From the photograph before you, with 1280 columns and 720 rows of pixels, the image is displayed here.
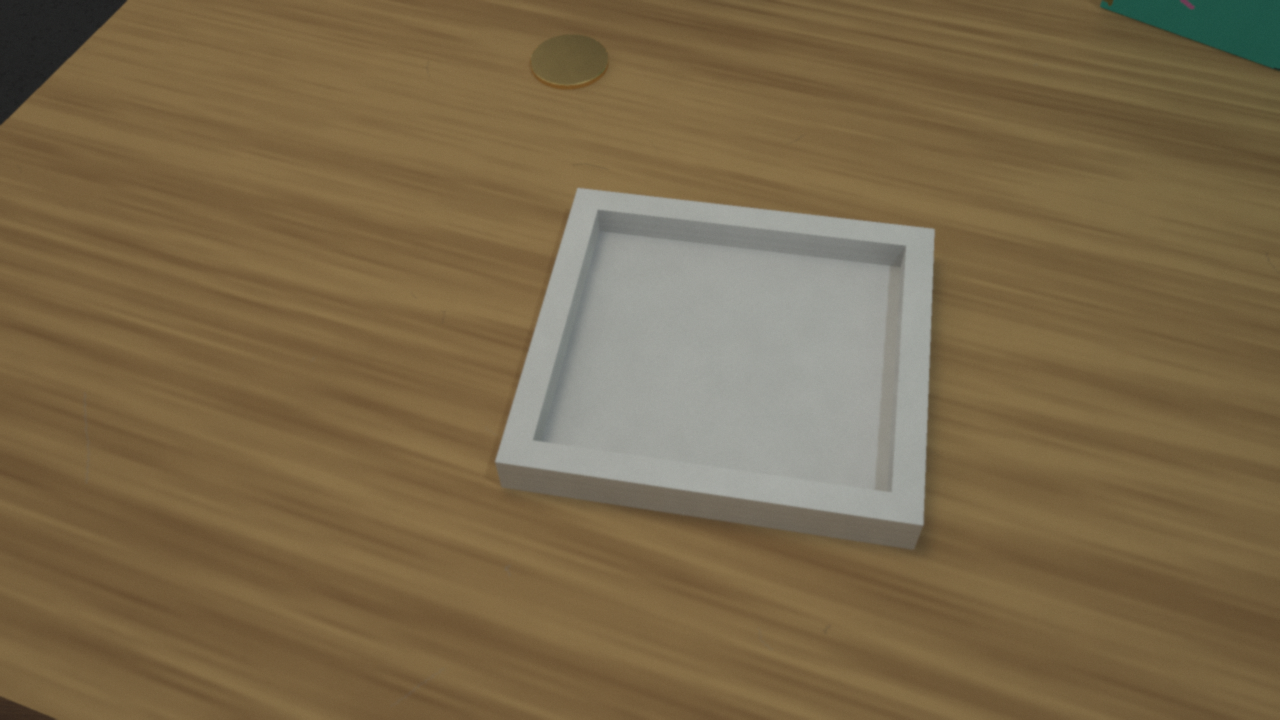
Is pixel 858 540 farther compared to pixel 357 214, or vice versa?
pixel 357 214

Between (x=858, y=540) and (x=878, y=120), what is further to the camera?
(x=878, y=120)

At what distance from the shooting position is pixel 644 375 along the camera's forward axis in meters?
0.264

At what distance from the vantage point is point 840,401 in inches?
10.18

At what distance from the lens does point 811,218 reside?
28.2 centimetres

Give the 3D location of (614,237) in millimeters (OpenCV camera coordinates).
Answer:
(-7, -32, 291)

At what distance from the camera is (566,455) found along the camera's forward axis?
24.2 cm

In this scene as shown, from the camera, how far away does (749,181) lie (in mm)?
306

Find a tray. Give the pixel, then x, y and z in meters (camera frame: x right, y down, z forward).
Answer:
[731, 368], at (0.022, 0.002, 0.265)

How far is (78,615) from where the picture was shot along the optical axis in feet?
0.771

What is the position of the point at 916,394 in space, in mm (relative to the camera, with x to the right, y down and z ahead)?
(62, 8, 250)

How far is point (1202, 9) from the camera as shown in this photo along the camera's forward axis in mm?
327

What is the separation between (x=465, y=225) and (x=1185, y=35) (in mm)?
223

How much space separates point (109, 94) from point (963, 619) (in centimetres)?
28.2

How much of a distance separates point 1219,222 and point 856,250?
0.099 m

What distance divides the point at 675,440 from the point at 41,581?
0.462 feet

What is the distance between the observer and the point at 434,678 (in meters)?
0.225

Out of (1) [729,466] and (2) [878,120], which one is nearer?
(1) [729,466]
